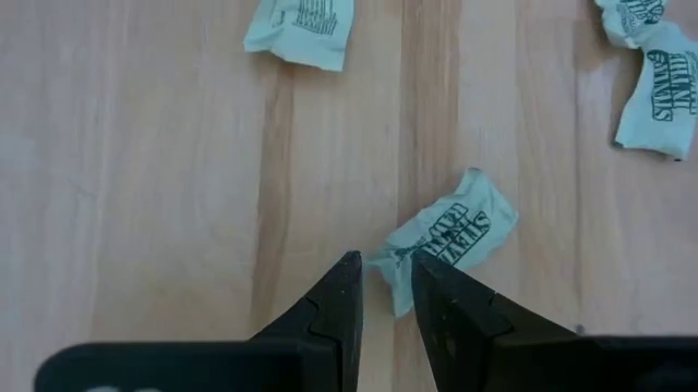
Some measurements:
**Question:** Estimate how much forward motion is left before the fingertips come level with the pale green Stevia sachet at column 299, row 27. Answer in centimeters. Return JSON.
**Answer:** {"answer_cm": 3.3}

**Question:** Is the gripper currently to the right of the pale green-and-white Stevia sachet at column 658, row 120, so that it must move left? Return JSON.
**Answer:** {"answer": false}

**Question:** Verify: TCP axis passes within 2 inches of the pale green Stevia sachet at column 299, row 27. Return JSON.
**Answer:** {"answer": false}

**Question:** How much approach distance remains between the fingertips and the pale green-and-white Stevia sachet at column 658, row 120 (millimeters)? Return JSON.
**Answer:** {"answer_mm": 42}

